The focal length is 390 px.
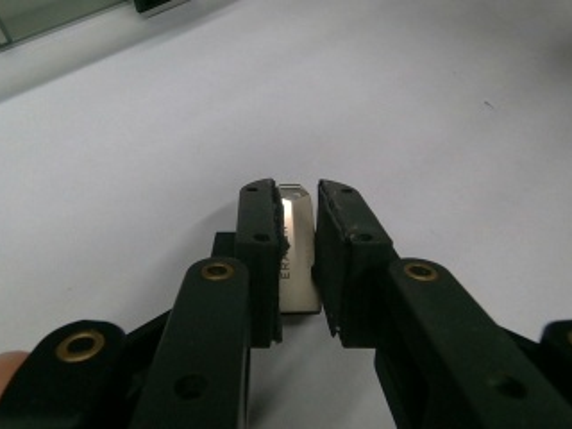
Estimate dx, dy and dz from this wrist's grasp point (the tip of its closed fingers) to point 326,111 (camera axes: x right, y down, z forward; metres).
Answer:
(0.009, -0.039, 0.027)

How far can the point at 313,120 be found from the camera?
0.14 m

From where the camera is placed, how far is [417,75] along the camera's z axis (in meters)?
0.16

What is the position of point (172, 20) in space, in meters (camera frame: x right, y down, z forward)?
(-0.044, -0.075, 0.147)

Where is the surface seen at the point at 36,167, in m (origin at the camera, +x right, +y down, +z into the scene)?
(-0.074, -0.014, 0.111)

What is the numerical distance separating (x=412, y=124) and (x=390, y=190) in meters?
0.03

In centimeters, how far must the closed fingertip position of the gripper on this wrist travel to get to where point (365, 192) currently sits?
2.7

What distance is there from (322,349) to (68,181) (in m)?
0.09

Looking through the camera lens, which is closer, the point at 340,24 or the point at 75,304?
the point at 75,304

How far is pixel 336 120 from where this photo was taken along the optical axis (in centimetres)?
13.8

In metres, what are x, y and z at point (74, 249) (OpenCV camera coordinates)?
(-0.057, 0.009, 0.102)

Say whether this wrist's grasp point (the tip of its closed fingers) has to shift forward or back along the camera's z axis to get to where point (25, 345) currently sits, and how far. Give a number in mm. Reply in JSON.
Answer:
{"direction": "back", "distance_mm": 22}

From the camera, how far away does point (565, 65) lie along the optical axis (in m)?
0.17

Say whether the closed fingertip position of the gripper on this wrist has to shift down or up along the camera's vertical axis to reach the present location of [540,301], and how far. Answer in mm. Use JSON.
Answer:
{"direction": "down", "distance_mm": 24}

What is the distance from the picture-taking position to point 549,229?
13.2 cm

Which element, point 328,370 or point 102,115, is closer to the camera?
point 328,370

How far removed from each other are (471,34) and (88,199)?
0.560 ft

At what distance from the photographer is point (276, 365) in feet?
0.32

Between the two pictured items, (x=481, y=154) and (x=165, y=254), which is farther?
(x=481, y=154)

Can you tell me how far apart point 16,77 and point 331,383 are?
0.14 meters

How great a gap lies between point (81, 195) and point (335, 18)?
12.3 cm

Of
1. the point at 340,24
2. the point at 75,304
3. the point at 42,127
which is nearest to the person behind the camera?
the point at 75,304

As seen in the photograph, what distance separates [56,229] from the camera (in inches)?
4.08

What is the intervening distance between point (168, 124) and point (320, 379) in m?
0.09

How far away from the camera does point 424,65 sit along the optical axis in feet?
0.52

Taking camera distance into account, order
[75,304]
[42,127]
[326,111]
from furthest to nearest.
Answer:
[326,111]
[42,127]
[75,304]

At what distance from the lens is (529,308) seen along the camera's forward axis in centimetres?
11.8
